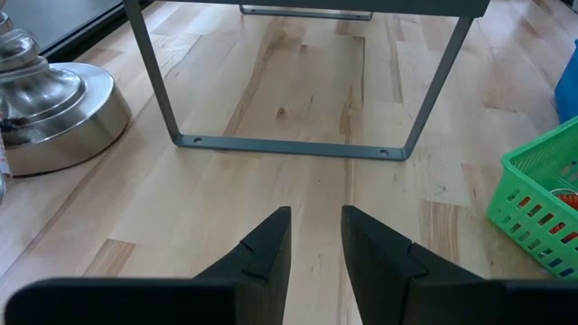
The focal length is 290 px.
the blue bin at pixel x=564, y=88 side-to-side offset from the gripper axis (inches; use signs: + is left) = -11.1
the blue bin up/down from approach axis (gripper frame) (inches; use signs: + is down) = -1.1
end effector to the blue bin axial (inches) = 8.8
